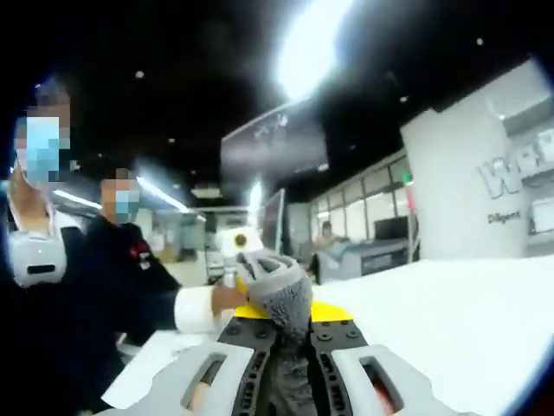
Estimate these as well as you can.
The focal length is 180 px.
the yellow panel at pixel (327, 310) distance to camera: 0.09 meters.
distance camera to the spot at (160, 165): 3.00 meters.
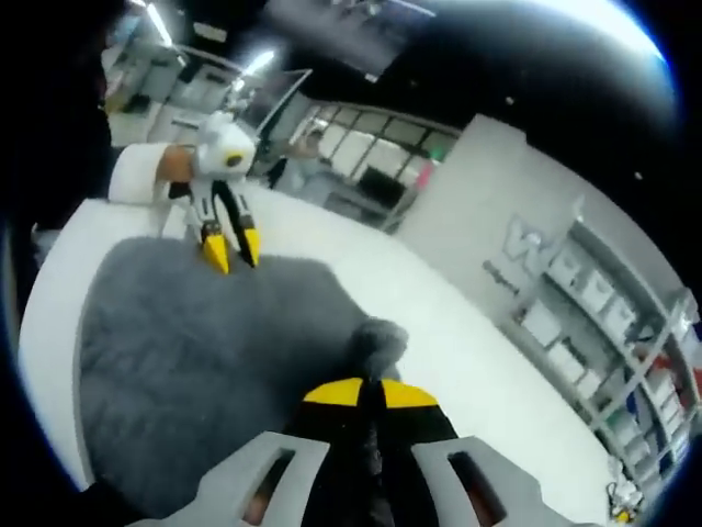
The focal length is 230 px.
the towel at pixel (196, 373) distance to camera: 0.13 meters.
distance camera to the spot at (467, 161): 2.43 meters.
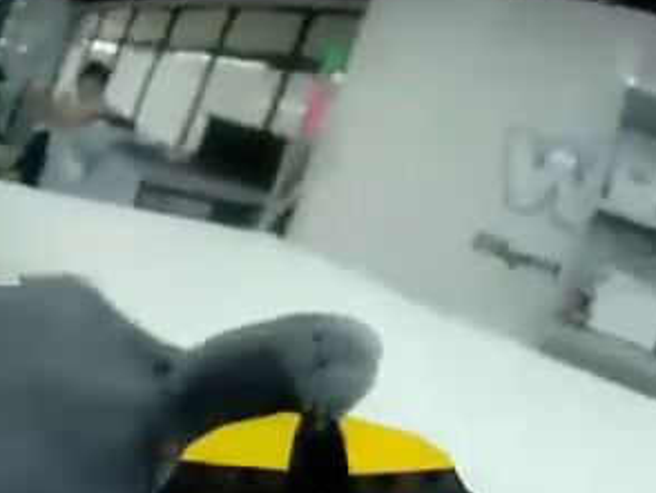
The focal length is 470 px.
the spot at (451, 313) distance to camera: 2.61 meters.
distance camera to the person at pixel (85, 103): 2.81 meters.
